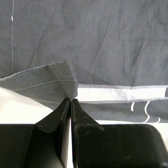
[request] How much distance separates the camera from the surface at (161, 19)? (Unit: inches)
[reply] 12.2
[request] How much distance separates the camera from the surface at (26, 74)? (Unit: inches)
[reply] 6.0
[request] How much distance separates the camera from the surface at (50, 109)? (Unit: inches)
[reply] 9.0
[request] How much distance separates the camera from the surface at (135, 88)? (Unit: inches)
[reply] 12.0
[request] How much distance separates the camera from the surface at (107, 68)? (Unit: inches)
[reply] 10.6
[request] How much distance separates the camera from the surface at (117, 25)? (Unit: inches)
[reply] 10.4
